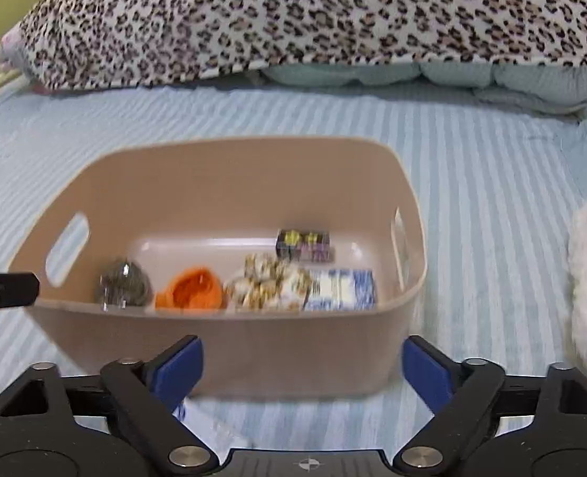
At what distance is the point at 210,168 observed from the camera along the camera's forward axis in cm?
36.4

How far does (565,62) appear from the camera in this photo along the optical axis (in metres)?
0.488

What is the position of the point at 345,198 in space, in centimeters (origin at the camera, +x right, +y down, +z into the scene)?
(4.9, -3.8, 36.6)

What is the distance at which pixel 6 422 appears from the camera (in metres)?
0.056

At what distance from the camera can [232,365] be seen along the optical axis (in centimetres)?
23.0

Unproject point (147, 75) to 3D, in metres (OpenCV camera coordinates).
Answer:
(-0.298, -0.333, 0.719)

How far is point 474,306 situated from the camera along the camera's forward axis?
31.7 cm

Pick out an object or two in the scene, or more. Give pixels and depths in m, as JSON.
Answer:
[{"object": "tan bin", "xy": [226, 355], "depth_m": 0.222}]

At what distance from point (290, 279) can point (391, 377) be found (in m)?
0.112

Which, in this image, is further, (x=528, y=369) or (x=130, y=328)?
(x=528, y=369)

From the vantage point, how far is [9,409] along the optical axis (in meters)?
0.065

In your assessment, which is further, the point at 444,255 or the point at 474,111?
the point at 474,111

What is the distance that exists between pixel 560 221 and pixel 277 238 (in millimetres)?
339

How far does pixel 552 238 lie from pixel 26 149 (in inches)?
33.33

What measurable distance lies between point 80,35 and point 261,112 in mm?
489

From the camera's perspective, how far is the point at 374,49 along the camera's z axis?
0.599 m

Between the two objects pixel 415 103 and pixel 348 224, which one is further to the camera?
pixel 415 103

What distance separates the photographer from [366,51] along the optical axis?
0.605 meters
